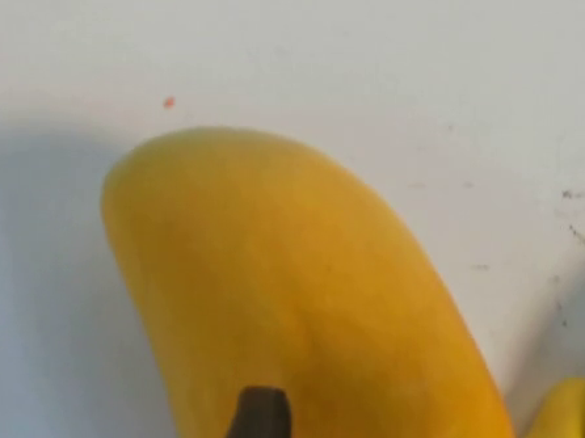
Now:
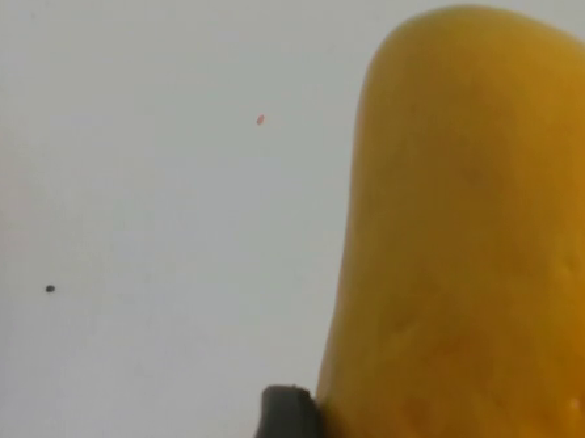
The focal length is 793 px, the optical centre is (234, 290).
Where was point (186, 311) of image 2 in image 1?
out of view
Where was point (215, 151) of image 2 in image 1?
[97, 120]
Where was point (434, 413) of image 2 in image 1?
moved
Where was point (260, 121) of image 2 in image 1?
[169, 103]
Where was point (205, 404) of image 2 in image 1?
out of view
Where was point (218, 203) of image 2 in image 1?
[80, 191]
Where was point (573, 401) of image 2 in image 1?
moved
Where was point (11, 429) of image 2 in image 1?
out of view
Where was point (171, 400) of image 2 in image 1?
out of view
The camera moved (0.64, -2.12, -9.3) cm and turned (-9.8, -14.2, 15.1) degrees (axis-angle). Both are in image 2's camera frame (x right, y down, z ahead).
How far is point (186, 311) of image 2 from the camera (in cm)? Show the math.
Same point in image 1: out of view, so can't triangulate
Depth by eye: about 28.0 cm
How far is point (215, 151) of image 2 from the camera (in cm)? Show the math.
Same point in image 1: (97, 120)
Lens distortion: small
Without the rotation = (97, 120) rotated by (9.8, 14.2, -15.1) degrees = (232, -5)
Disparity in y = -5 - 151 = -156 px
Pixels from centre = -5 - 290 = -295 px
Depth = (focal length * move down - pixels from centre * move ahead) / disparity = (793 * (-2.12) - (-295) * (-9.3)) / (-156) = (-1681.16 - 2743.5) / (-156) = -4424.66 / (-156) = 28.4 cm
